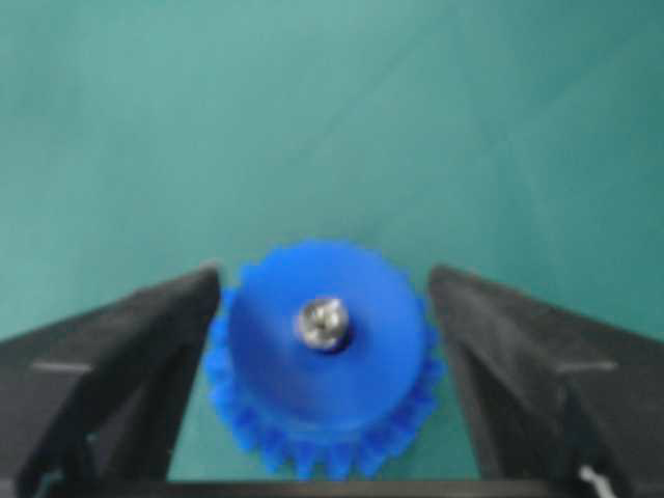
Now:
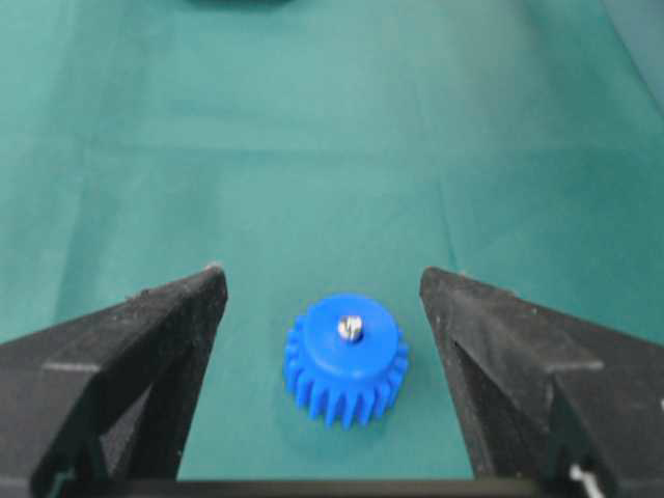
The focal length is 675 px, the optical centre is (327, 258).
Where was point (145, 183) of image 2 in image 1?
out of view
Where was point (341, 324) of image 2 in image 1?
[303, 319]
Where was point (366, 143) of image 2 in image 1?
out of view
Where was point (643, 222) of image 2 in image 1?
out of view
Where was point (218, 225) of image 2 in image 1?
[80, 110]
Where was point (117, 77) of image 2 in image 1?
out of view
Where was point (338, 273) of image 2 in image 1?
[300, 180]
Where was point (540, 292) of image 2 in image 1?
[652, 182]
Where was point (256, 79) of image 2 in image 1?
out of view
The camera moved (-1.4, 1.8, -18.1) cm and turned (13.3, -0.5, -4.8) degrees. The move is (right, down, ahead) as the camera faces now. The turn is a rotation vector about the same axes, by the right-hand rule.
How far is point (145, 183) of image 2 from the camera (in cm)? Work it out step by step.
In image 1: out of view, so can't triangulate
Depth ≈ 44.6 cm
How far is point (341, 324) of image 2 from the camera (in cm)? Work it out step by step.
In image 1: (303, 319)
Lens distortion: small
With the camera's turn undone = (303, 319) rotated by (-13.3, 0.5, 4.8) degrees = (296, 481)
Disparity in y = 481 - 324 = 157 px
Pixels from centre = 481 - 258 = 223 px
Depth = (focal length * move down - pixels from centre * move ahead) / disparity = (675 * 1.8 - 223 * (-18.1)) / 157 = (1215 - (-4036.3)) / 157 = 5251.3 / 157 = 33.4 cm
